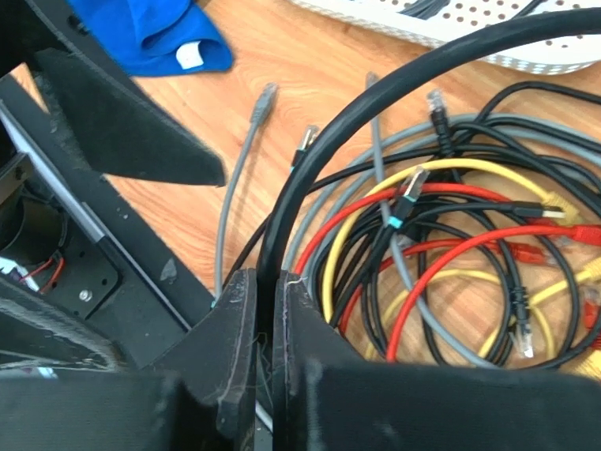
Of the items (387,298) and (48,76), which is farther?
(387,298)

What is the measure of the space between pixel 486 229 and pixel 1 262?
40.1cm

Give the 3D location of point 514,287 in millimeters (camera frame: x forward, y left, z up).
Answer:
(348, -141, -41)

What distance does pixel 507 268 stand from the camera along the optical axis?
0.356 metres

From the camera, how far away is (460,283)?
38.4 centimetres

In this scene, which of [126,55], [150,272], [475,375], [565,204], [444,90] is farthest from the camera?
[126,55]

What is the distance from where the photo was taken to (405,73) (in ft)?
0.405

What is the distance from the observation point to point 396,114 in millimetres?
435

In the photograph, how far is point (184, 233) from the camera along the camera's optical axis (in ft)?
1.507

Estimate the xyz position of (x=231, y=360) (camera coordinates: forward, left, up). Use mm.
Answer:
(82, 11, -22)

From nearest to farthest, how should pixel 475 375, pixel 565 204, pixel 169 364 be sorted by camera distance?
pixel 475 375 < pixel 169 364 < pixel 565 204

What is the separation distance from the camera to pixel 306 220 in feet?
1.396

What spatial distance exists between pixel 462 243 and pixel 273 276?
0.235 m

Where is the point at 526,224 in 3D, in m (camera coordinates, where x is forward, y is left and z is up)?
(0.351, -0.150, 0.001)

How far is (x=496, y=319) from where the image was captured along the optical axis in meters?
0.372

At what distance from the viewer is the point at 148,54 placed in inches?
20.34

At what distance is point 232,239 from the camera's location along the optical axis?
0.444 meters

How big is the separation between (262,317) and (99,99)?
0.126m

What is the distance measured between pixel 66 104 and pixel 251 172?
0.261 meters

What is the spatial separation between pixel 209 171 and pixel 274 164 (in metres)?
0.249

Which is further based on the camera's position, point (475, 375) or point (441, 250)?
point (441, 250)

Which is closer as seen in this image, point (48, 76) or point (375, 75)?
point (48, 76)

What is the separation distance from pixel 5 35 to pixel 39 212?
296mm
